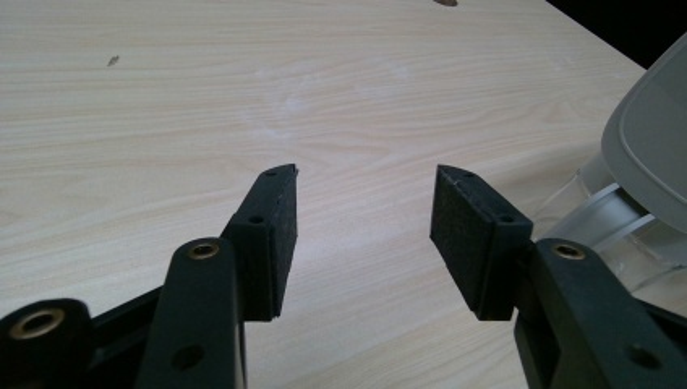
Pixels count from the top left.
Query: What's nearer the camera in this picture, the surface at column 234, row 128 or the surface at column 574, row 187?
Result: the surface at column 574, row 187
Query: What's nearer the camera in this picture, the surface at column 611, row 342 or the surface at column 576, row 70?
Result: the surface at column 611, row 342
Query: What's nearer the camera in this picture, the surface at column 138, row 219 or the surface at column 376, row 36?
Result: the surface at column 138, row 219
